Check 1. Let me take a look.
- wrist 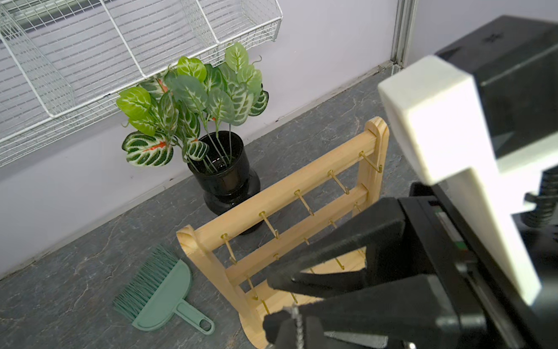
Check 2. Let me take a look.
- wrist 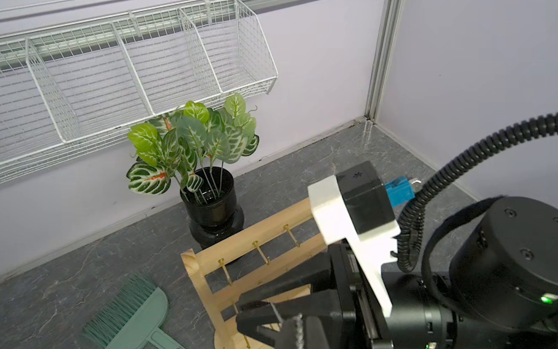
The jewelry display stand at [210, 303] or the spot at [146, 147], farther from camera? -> The spot at [146, 147].
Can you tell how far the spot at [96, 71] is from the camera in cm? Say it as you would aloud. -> Fifty-two centimetres.
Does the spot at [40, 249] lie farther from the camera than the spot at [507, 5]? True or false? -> True.
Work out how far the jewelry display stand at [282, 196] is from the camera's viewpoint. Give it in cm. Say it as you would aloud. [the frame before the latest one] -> Twenty-eight centimetres.
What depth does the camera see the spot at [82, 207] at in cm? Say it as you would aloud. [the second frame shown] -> Sixty-four centimetres.
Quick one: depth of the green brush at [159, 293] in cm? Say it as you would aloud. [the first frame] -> Fifty-two centimetres.
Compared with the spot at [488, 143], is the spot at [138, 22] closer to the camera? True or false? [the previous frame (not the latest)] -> False.
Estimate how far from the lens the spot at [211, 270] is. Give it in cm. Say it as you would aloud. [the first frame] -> Twenty-eight centimetres.
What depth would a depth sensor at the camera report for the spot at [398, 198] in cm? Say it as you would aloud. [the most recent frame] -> Seventeen centimetres.
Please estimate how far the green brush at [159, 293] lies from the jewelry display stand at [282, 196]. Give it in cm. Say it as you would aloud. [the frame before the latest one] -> Thirty-seven centimetres.
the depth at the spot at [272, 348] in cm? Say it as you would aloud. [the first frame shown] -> Forty-four centimetres.
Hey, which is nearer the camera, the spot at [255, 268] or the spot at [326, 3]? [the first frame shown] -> The spot at [255, 268].
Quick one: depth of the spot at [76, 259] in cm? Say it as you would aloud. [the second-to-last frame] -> Sixty-one centimetres.
